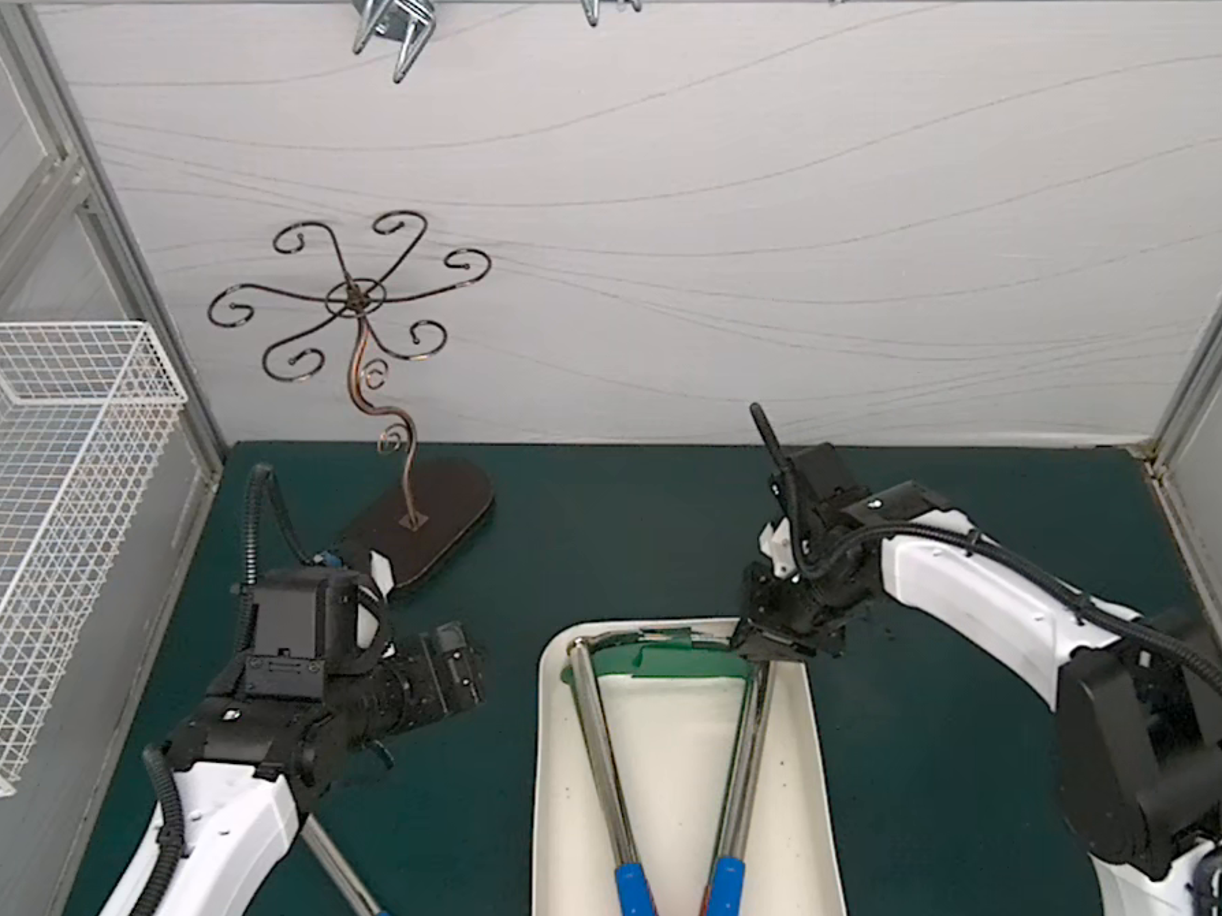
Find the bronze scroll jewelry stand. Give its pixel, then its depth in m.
(387, 276), 0.948 m
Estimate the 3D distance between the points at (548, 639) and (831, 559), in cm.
34.3
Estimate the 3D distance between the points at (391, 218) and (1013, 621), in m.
0.719
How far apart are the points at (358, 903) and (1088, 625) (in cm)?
63.8
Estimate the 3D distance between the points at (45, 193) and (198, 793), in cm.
66.2
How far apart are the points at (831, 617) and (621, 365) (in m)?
0.468
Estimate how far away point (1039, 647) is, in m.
0.592
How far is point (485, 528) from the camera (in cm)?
116.6
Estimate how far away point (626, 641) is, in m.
0.992
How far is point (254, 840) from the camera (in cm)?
52.5
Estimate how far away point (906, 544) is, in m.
0.695
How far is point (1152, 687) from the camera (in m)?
0.605
